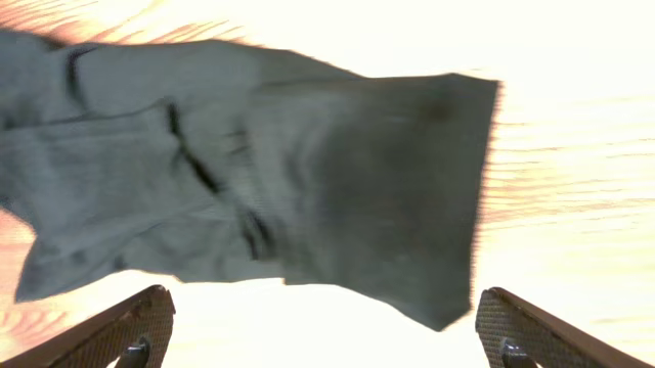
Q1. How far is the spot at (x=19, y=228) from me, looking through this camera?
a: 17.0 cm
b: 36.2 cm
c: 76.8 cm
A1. b

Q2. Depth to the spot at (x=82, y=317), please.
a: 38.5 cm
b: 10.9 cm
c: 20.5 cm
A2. a

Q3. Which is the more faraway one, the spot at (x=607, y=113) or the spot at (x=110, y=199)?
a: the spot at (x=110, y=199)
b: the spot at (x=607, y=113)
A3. a

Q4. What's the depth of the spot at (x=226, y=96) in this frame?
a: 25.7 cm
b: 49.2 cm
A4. a

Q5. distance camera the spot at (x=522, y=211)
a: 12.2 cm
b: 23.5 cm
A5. b

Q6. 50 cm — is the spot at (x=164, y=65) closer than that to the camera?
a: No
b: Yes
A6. b

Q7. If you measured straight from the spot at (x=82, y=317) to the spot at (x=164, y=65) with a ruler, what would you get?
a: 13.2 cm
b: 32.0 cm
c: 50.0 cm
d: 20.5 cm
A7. b

